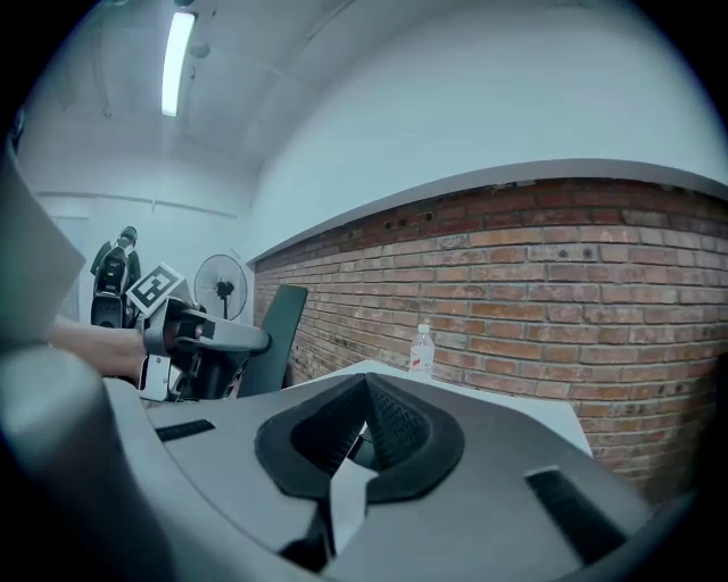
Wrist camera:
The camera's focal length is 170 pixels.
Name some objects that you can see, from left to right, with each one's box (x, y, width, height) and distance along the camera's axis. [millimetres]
1. electric fan: [195, 255, 53, 64]; 1624 mm
2. clear plastic bottle: [408, 324, 27, 55]; 464 mm

